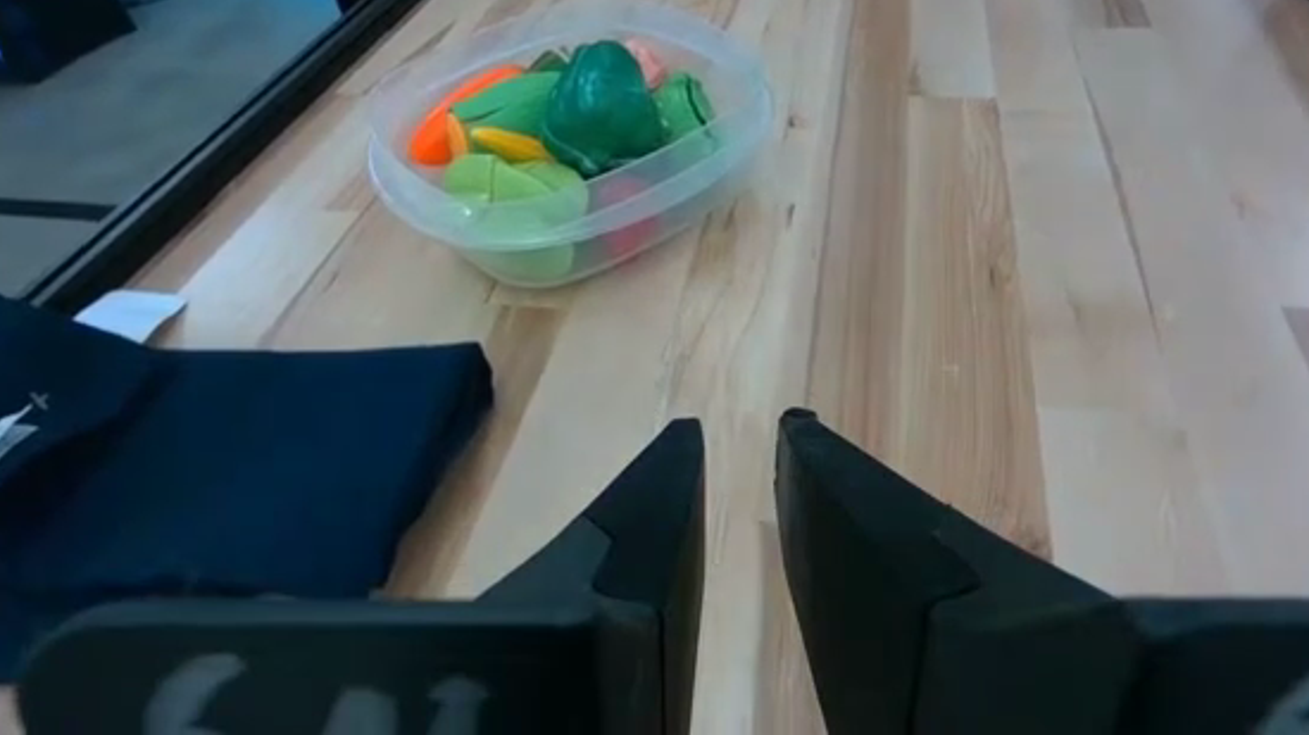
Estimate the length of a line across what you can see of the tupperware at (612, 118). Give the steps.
Physical size: about 17.9 cm
Opposite edges: (394, 213), (755, 57)
Apparent size = sqrt((755 - 394)^2 + (213 - 57)^2) = 393 px
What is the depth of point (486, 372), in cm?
28.0
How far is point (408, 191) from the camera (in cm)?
31.6
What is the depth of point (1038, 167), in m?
0.351
